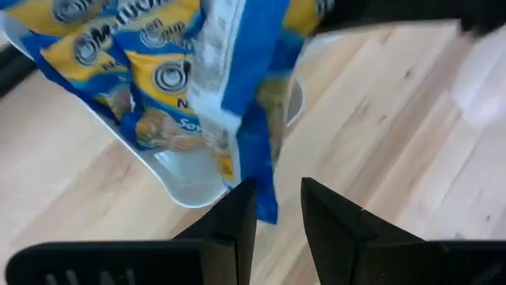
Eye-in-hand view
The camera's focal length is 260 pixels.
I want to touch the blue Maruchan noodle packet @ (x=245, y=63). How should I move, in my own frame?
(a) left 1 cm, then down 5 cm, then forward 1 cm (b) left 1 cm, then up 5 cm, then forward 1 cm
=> (b)
